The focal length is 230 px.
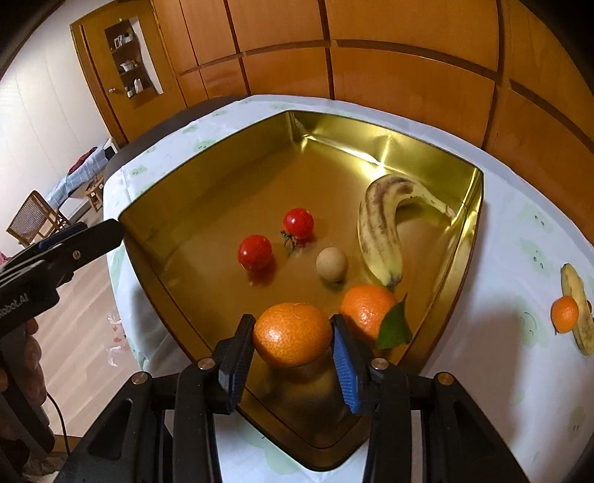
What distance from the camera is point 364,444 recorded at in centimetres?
10.2

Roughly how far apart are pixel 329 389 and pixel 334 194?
0.612 feet

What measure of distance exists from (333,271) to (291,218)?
0.058 m

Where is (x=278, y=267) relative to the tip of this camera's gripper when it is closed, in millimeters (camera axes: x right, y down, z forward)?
(-12, -30, 61)

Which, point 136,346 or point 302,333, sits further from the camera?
point 136,346

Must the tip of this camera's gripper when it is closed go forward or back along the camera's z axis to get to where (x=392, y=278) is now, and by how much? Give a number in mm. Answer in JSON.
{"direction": "forward", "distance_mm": 19}

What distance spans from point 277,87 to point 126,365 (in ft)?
3.888

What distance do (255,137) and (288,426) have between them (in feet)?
1.045

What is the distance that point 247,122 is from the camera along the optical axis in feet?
1.376

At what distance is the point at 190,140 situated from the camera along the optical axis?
1.421 ft

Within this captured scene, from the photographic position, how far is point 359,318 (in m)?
0.116

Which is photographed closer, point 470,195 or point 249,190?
point 470,195

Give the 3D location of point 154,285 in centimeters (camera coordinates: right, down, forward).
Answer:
(-10.9, 2.0, 15.7)

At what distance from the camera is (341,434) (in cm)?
10.9

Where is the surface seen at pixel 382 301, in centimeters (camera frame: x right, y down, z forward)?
(4.9, 2.3, 11.5)

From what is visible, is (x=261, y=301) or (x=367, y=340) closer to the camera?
(x=367, y=340)

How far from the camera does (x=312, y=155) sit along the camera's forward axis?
285 mm

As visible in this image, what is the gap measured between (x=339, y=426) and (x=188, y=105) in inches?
62.10

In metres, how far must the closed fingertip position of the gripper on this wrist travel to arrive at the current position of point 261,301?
0.053

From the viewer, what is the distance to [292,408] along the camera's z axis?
0.404 feet

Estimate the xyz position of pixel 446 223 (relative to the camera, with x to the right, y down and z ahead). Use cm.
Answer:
(15.5, -3.6, 19.1)

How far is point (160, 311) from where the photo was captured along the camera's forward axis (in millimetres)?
118

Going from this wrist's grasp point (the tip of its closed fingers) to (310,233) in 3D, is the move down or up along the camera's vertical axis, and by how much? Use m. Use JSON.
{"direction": "up", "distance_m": 0.058}

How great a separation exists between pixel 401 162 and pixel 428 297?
0.165 m

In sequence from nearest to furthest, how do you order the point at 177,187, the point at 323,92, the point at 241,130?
the point at 177,187 → the point at 241,130 → the point at 323,92

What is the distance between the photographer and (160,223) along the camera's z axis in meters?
0.237

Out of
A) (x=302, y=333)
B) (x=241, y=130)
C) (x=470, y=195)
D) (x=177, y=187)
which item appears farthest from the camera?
(x=241, y=130)
